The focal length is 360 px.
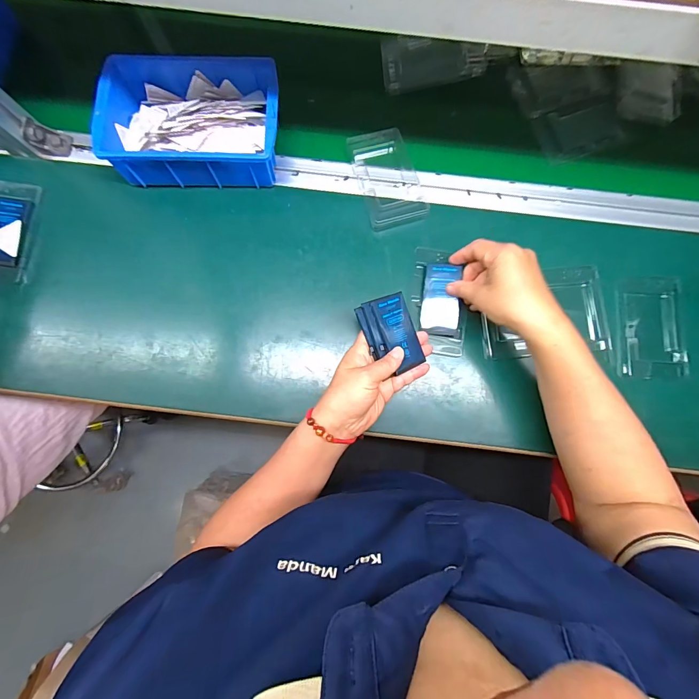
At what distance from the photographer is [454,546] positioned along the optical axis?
0.264m

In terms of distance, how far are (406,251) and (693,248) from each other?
0.364m

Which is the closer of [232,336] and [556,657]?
[556,657]

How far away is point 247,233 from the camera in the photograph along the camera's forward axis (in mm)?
460

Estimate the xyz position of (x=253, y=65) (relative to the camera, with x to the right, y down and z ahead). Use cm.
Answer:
(-11.5, -33.9, 43.3)

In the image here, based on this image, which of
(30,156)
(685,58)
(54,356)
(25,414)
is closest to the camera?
(685,58)

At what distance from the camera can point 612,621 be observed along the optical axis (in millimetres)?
217

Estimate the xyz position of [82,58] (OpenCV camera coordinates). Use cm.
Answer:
(-44.0, -47.9, 59.6)

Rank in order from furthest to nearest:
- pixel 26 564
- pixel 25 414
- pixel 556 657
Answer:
pixel 26 564 → pixel 25 414 → pixel 556 657

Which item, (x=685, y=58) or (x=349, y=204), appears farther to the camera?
(x=349, y=204)

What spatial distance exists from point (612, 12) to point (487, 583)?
42.5cm

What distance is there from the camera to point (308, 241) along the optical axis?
458mm

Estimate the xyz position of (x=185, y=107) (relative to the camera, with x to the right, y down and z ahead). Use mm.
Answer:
(-192, -283, 425)

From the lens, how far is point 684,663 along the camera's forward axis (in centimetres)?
19.2

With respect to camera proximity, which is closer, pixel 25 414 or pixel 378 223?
pixel 378 223

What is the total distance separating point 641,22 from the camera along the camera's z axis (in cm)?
27.8

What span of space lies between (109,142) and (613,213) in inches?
24.68

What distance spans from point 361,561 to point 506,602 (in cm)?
9.4

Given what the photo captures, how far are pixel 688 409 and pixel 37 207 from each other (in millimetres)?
844

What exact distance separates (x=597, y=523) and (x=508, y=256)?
0.278 m

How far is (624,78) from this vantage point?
1.561ft

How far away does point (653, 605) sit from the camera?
0.222 metres

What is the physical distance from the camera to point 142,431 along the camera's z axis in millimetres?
1151
